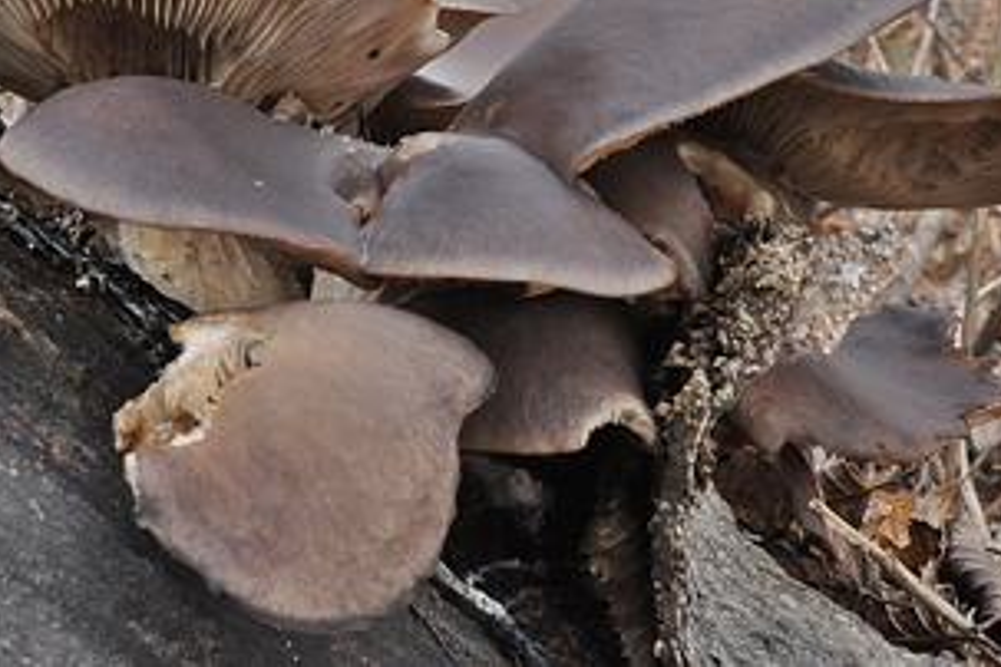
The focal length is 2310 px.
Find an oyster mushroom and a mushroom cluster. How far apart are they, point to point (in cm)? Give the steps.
Oyster mushroom: pixel (325, 189), depth ~ 38.7 cm
Mushroom cluster: pixel (368, 146), depth ~ 40.6 cm
Difference in the image plane ~ 0.9 cm
Depth difference = 40.6 - 38.7 = 1.9 cm
Straight-line distance = sqrt(difference in the image plane**2 + depth difference**2) = sqrt(0.9**2 + 1.9**2) = 2.1 cm
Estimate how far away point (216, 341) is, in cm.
36.7
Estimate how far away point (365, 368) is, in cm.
36.2
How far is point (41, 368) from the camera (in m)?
0.382
